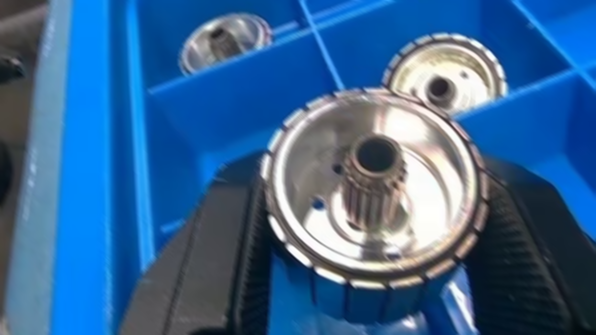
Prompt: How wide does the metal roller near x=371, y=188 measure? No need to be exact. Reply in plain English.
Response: The metal roller near x=371, y=188: about 35mm.

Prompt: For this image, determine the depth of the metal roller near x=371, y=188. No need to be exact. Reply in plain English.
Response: That's 79mm.

